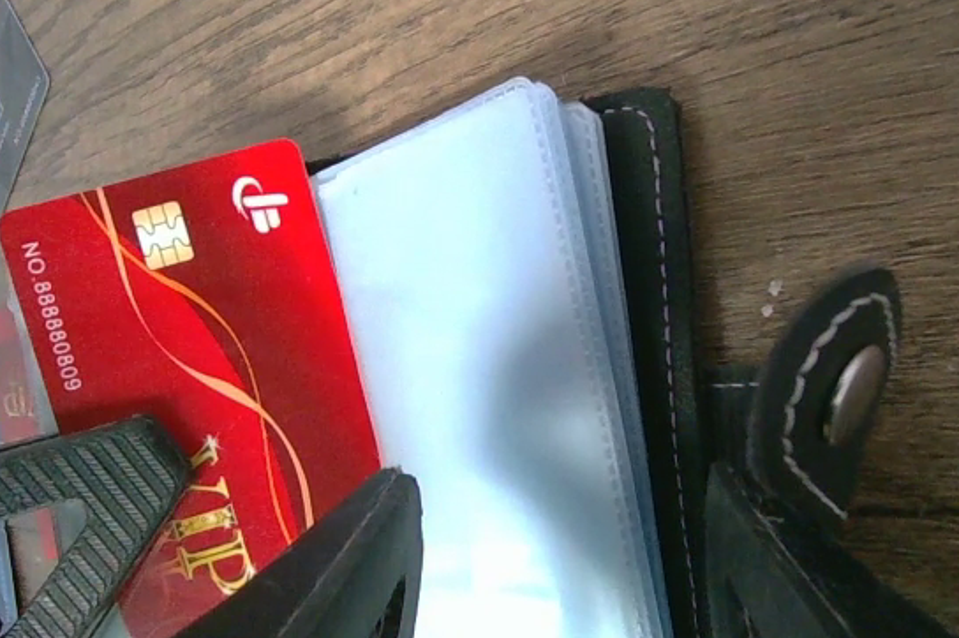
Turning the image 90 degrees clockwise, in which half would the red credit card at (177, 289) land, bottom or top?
Top
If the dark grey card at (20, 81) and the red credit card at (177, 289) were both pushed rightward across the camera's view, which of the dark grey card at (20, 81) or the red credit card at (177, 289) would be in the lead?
The red credit card
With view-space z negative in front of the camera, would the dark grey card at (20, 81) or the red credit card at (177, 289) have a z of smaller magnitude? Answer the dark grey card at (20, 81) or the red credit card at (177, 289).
The red credit card
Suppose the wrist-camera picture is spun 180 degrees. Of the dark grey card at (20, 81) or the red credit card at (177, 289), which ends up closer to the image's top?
The red credit card
